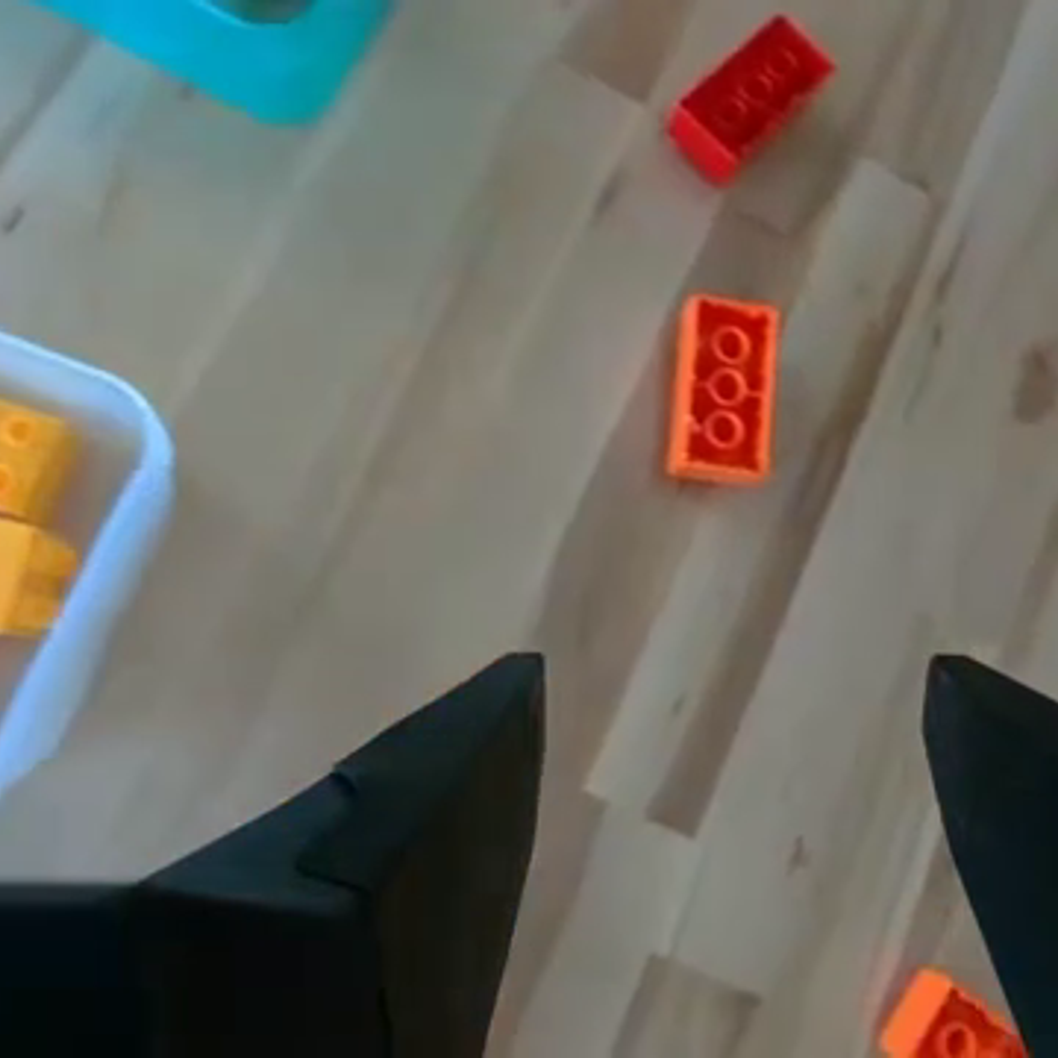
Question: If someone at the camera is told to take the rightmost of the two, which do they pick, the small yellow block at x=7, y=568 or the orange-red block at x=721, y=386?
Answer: The orange-red block.

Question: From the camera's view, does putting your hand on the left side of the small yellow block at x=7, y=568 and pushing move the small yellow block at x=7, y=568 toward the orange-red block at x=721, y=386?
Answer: Yes.

